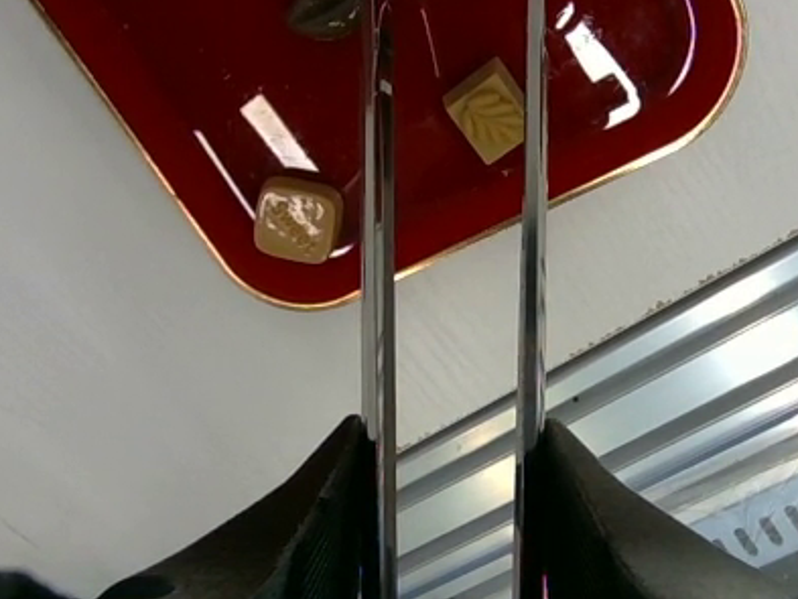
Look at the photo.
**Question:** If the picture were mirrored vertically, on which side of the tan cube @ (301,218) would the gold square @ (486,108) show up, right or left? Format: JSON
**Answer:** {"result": "right"}

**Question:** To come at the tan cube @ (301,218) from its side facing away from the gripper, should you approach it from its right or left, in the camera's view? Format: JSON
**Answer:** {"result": "left"}

